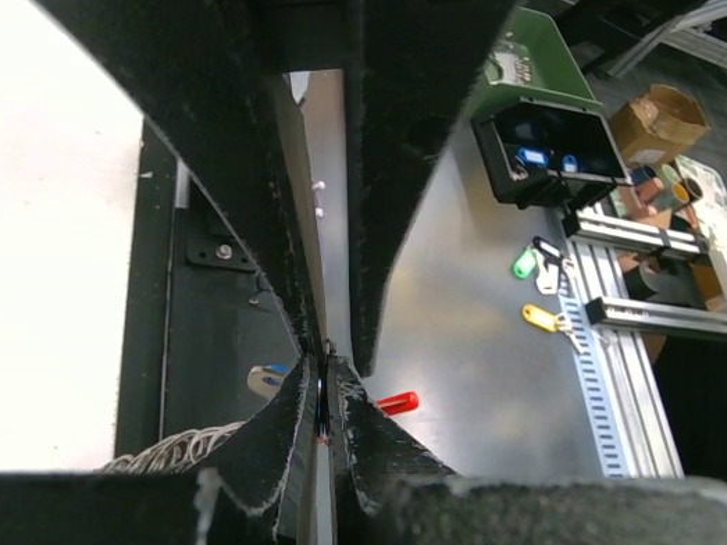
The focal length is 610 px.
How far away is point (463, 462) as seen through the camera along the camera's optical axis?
581mm

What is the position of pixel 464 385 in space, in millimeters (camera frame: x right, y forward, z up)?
(104, 625, -117)

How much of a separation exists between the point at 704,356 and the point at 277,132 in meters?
1.029

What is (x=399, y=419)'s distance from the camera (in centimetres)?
57.2

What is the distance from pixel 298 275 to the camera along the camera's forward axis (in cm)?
12.5

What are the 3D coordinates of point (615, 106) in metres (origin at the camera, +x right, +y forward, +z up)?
(1.085, 2.683, 0.716)

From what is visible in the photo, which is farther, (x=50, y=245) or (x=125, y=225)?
(x=125, y=225)

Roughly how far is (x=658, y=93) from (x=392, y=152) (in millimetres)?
2750

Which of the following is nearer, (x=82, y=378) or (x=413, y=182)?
(x=413, y=182)

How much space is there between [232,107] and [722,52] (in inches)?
140.37

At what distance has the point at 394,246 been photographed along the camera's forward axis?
12.0cm

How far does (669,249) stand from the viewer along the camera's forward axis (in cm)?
87.4

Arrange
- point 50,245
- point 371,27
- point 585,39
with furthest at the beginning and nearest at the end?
point 585,39, point 50,245, point 371,27

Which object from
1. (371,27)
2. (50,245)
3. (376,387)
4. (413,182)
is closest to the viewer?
(371,27)

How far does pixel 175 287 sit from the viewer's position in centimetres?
52.9

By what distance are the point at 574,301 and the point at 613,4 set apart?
52.56 inches

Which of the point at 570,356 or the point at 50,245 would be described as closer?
the point at 50,245

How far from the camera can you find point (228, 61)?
8.3 cm

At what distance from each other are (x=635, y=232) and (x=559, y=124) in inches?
7.17

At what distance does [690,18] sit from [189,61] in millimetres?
3114

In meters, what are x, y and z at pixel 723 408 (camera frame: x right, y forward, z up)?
(0.545, 0.927, -0.206)

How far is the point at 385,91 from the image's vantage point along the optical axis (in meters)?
0.088

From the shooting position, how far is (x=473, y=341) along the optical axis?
0.657m
